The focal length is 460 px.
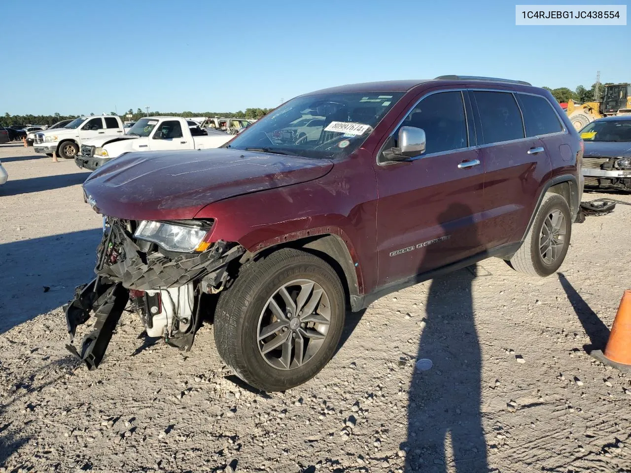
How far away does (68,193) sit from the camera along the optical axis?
1127 cm

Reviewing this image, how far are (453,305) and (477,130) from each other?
1.64 m

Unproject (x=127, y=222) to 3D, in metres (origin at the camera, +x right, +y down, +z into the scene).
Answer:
(-1.22, -0.09, 2.98)

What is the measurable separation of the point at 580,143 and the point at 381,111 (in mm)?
3023

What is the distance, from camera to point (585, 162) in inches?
384

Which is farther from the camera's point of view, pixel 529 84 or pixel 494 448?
pixel 529 84

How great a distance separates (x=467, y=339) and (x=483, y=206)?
3.88 ft

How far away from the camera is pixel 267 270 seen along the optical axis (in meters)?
2.78

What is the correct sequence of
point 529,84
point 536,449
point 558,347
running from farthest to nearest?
point 529,84
point 558,347
point 536,449

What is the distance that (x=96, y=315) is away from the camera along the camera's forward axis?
299 cm

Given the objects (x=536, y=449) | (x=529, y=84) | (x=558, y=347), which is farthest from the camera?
(x=529, y=84)

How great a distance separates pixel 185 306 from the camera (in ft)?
9.32

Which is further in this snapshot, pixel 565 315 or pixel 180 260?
pixel 565 315

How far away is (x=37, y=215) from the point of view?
28.1 feet

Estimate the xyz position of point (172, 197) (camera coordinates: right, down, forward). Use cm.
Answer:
(-81, -22, 261)

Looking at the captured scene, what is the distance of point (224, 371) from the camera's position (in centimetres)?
331

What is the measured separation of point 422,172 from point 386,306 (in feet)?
4.78

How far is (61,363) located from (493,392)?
307 cm

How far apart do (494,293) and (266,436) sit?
3.02 meters

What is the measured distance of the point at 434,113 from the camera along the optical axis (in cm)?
378

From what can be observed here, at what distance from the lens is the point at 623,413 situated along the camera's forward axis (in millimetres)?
2820

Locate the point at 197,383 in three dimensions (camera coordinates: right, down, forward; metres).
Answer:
(-0.81, 1.01, 3.17)
